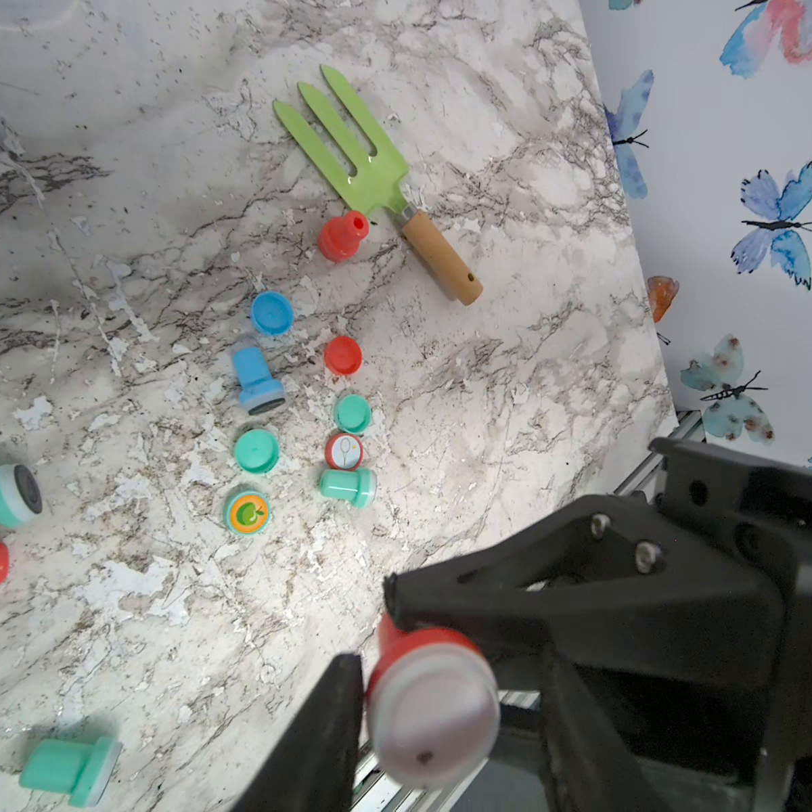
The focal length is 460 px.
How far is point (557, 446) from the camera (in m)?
0.486
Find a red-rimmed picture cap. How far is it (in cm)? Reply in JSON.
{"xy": [342, 450], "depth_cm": 32.2}
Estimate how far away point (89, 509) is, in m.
0.239
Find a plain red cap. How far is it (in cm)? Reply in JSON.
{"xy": [342, 356], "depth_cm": 32.8}
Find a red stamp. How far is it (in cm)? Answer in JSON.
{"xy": [426, 693], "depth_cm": 8.3}
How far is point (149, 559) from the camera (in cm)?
25.4
